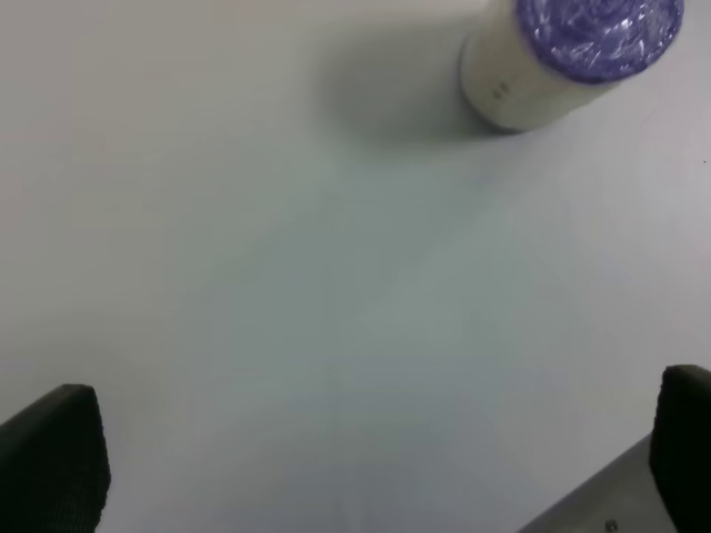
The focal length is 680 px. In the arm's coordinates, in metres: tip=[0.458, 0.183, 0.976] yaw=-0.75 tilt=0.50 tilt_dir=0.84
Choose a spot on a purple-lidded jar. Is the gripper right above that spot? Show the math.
Purple-lidded jar: at (566, 54)
Going straight down, the gripper lands at: (372, 357)
Offset right in the image: about 0.073 m
Offset up in the image: about 0.113 m
Image right, in the arm's axes = (cos(yaw), sin(yaw)) = (cos(-0.75), sin(-0.75)) = (0.732, -0.682)
Image up, in the arm's axes = (-sin(yaw), cos(yaw)) = (0.682, 0.732)
Move = offset right * image right + offset up * image up = 0.073 * (0.732, -0.682) + 0.113 * (0.682, 0.732) = (0.131, 0.033) m
New position = tip + move = (0.458, 0.183) + (0.131, 0.033) = (0.589, 0.216) m
Distance to move = sqrt(0.131^2 + 0.033^2) = 0.135 m
Lined up (within 0.02 m)? 0.135 >= 0.02, so no
